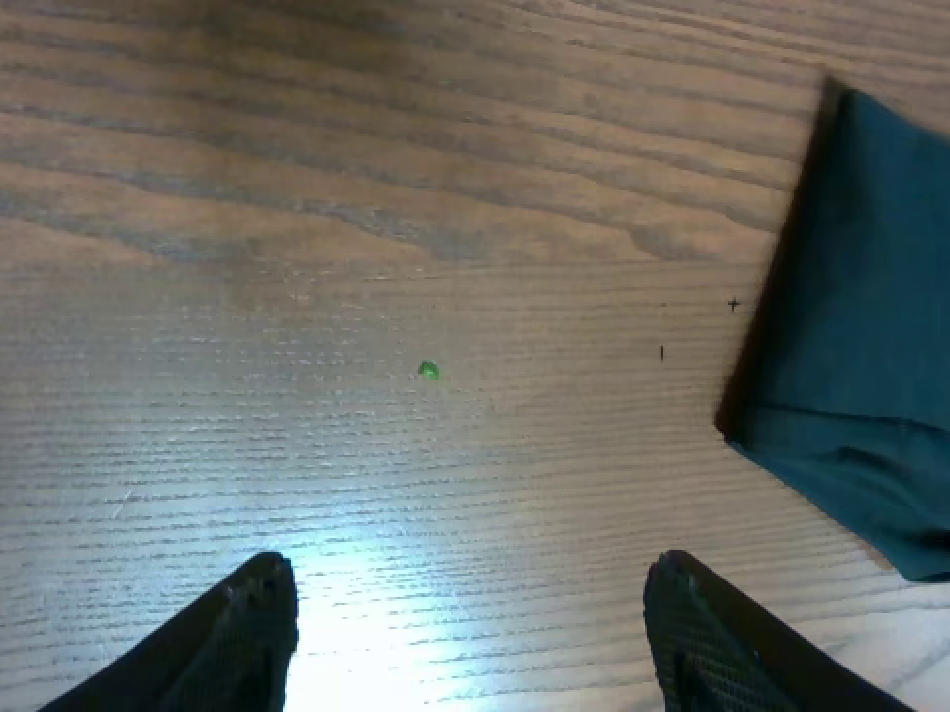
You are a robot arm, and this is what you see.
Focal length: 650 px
Check whether the dark cloth located at (x=919, y=404) sits less than 20 inches away from the jaw tips. Format: JSON
Answer: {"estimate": true}
